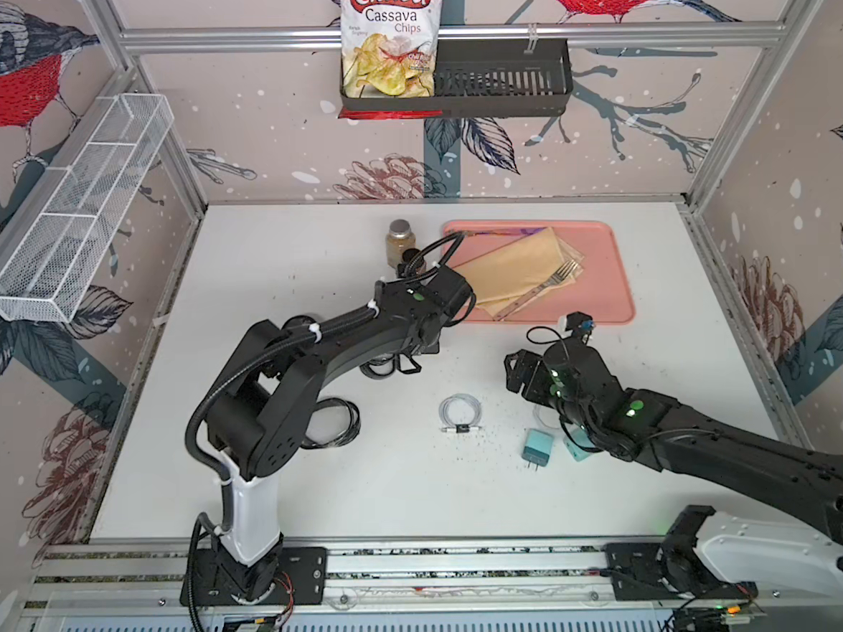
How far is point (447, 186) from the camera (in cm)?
124.7
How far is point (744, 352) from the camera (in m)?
0.993
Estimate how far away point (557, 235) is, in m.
1.144
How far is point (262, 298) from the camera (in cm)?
106.5
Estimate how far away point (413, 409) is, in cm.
90.5
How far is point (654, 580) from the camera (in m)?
0.734
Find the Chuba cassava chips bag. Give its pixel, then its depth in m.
(389, 11), 0.839 m
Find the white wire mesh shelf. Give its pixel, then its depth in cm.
(44, 280), 70.1 cm
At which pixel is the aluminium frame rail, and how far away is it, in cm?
(134, 39), 93.1 cm
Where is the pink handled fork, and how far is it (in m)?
(570, 267), 1.076 m
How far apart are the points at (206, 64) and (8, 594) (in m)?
0.888
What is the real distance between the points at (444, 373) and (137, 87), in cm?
78.4
